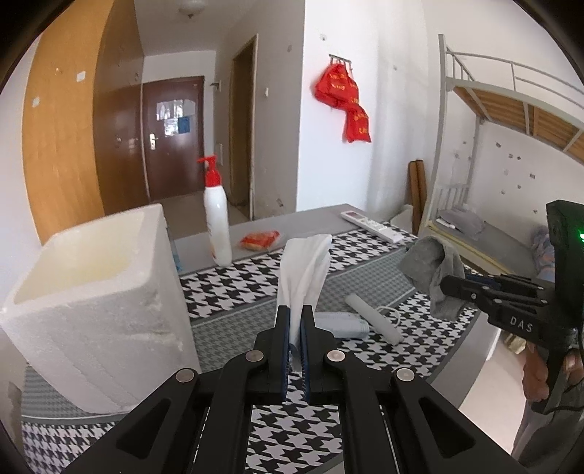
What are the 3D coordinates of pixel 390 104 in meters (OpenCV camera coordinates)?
(0.838, -1.301, 1.498)

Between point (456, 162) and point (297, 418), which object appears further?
point (456, 162)

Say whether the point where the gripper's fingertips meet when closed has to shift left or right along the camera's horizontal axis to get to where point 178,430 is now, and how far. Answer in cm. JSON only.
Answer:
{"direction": "left", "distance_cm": 3.0}

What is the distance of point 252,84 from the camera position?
1.623 metres

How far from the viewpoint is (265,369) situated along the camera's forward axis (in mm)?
71

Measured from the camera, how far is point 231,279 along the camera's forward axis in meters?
0.374

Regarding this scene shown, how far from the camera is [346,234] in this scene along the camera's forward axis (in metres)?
0.537

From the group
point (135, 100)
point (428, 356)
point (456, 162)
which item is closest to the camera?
point (428, 356)

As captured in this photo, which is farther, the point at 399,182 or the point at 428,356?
the point at 399,182

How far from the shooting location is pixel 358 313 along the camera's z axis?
30.6cm

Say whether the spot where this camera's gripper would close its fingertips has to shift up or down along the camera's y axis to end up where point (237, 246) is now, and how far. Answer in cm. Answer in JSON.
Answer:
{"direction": "up", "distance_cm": 5.0}

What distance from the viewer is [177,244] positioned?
466 mm

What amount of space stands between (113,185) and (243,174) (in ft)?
5.607

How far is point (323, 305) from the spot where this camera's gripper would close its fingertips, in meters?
0.206

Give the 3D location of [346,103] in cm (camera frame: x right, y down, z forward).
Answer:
(35.1, -99.3, 121.0)

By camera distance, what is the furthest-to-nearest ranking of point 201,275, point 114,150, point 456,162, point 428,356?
1. point 456,162
2. point 114,150
3. point 201,275
4. point 428,356

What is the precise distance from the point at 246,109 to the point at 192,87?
1.402 meters

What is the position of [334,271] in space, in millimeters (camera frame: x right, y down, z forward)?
(74, 32, 404)

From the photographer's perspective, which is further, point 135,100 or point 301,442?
point 135,100

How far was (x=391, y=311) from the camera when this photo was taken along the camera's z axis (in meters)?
0.315

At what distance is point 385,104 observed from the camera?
1.475 meters

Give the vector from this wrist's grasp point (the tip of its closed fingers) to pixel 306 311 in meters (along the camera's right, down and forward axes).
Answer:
(0.007, -0.005, -0.019)

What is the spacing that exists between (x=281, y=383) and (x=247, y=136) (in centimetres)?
285.7

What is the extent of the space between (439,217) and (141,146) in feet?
12.663

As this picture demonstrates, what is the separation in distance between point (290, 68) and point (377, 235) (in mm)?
1375

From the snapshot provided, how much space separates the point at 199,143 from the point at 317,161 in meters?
2.658

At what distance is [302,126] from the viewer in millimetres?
1262
